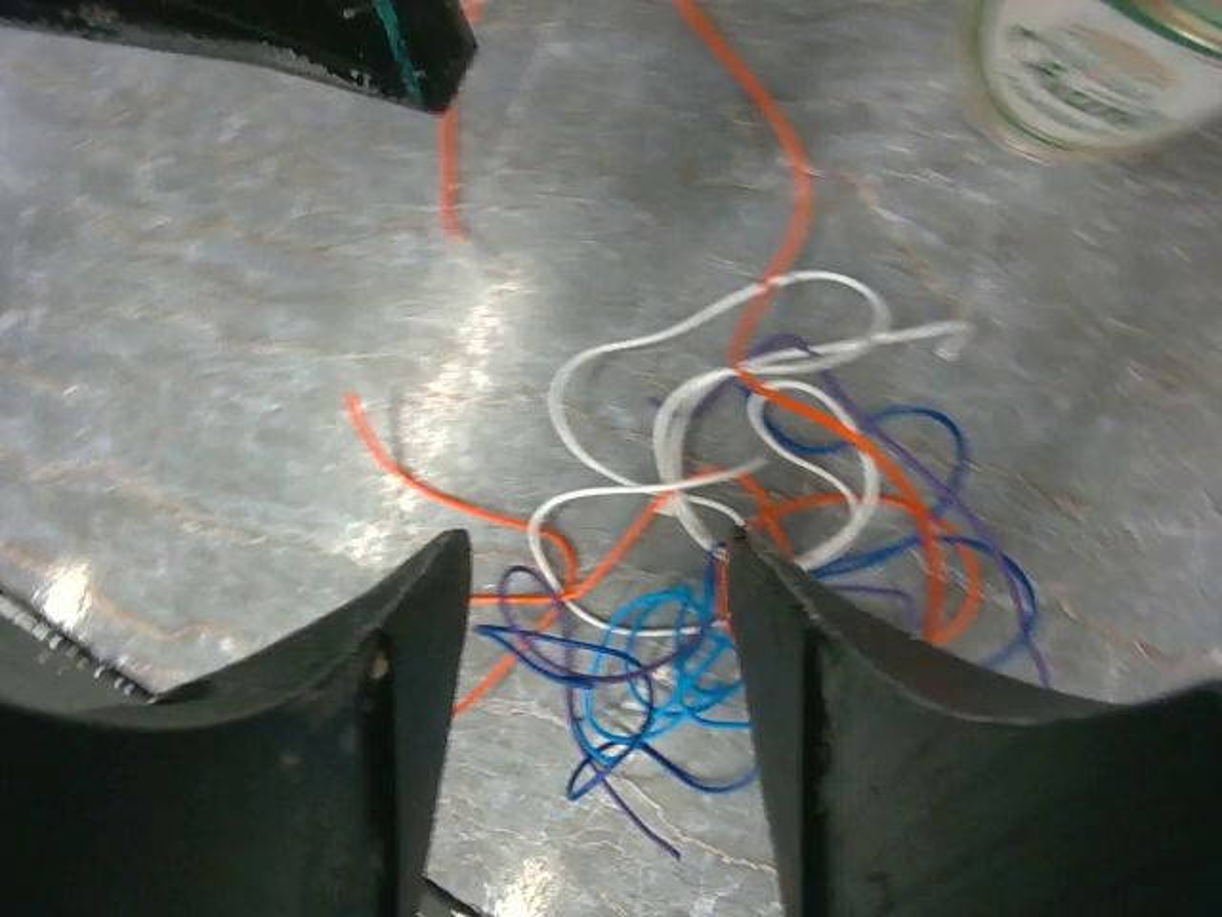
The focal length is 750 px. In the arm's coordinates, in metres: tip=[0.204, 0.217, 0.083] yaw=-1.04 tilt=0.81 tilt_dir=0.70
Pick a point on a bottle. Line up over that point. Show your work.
Bottle: at (1083, 77)
Where the gripper would land: (638, 500)
Error right in the picture ≈ 0.089 m
Error up in the picture ≈ 0.089 m
Picture right, in the arm's axes = (cos(yaw), sin(yaw)) = (cos(-1.04), sin(-1.04)) = (0.506, -0.862)
Picture up, in the arm's axes = (-sin(yaw), cos(yaw)) = (0.862, 0.506)
Move = error right × picture right + error up × picture up = 0.089 × (0.506, -0.862) + 0.089 × (0.862, 0.506) = (0.122, -0.032) m
New position = tip + move = (0.204, 0.217) + (0.122, -0.032) = (0.326, 0.185) m
Length of the move = √(0.122² + (-0.032)²) = 0.126 m
Lined up already (within 0.02 m)? 0.126 ≥ 0.02, so no
